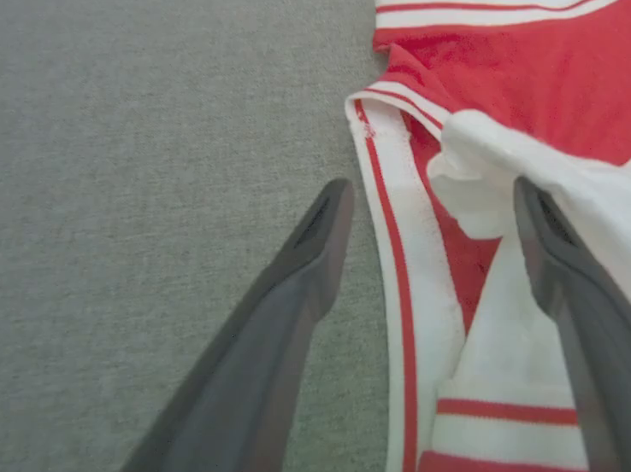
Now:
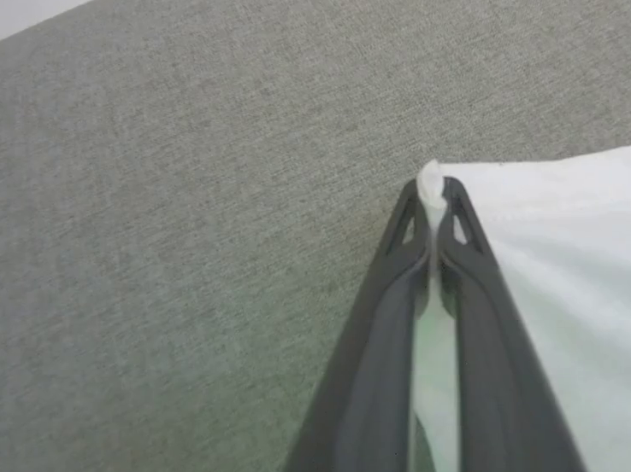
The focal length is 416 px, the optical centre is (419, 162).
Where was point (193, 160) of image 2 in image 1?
[327, 19]
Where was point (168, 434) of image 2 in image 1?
[269, 129]
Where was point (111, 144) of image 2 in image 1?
[280, 4]
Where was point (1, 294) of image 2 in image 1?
[190, 50]
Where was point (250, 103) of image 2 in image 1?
[369, 3]
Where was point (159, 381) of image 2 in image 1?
[273, 104]
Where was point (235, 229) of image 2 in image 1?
[343, 50]
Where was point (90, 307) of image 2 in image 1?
[243, 65]
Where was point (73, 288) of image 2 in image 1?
[236, 56]
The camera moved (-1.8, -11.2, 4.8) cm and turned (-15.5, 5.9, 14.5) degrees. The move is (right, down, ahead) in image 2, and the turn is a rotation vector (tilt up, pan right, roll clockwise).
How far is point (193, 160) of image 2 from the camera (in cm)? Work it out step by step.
In image 1: (327, 19)
Lens distortion: small
With the camera's turn undone = (327, 19) rotated by (15.5, -5.9, -14.5) degrees = (210, -90)
Disparity in y = -90 − 160 = -250 px
Pixels from centre = -90 − 162 = -252 px
Depth = (focal length × move down − pixels from centre × move ahead) / disparity = (416 × (-11.2) − (-252) × 4.8) / (-250) = (-4659.2 − (-1209.6)) / (-250) = -3449.6 / (-250) = 13.8 cm
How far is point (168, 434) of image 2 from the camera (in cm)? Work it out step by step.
In image 1: (269, 129)
Lens distortion: too large to triangulate
Estimated depth ≈ 10.6 cm
